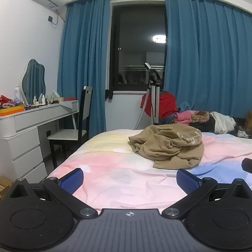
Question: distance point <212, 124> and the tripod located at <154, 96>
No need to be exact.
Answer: 0.7 m

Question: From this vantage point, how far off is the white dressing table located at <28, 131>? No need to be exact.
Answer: 1.0 m

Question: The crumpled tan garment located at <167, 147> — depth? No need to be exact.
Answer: 0.5 m

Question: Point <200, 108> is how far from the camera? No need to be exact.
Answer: 1.7 m

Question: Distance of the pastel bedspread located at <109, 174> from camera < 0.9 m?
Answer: yes

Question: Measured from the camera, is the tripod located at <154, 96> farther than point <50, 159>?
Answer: no

